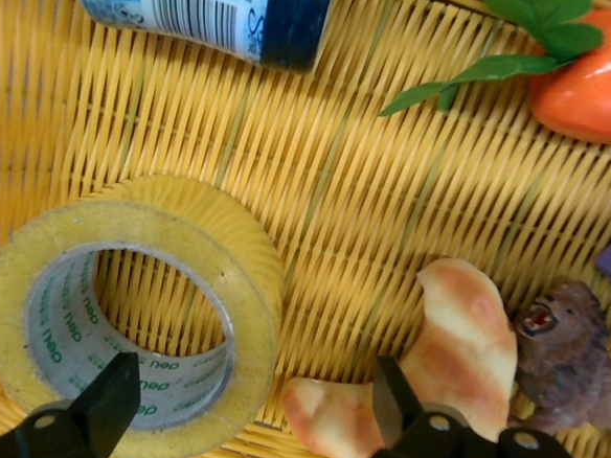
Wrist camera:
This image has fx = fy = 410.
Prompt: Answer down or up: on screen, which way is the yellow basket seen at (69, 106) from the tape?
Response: up

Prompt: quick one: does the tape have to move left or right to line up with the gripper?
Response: right

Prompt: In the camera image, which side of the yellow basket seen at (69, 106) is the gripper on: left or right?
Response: right

